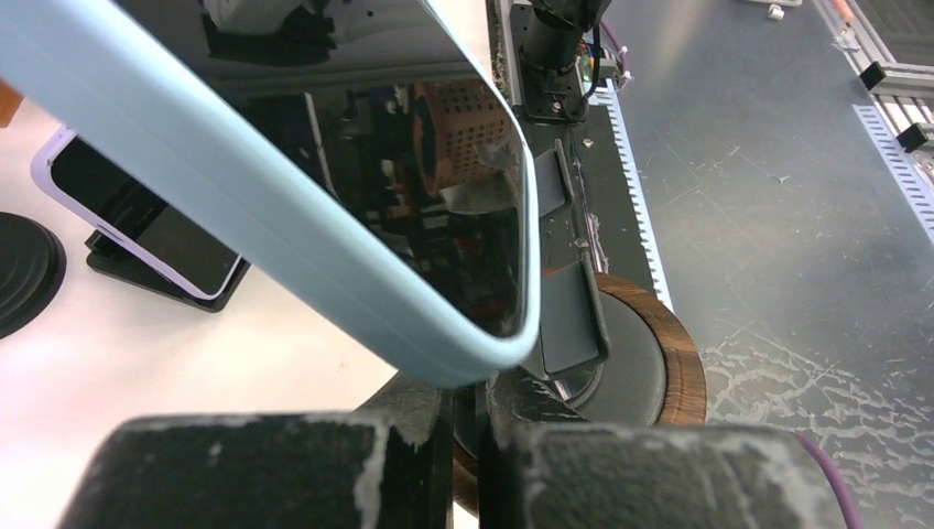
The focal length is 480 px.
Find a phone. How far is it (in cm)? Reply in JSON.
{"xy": [76, 175], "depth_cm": 25.1}
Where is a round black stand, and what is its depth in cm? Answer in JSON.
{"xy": [30, 247], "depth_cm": 36.5}
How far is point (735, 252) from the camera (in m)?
0.476
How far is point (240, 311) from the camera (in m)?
0.379
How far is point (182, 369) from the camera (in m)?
0.351
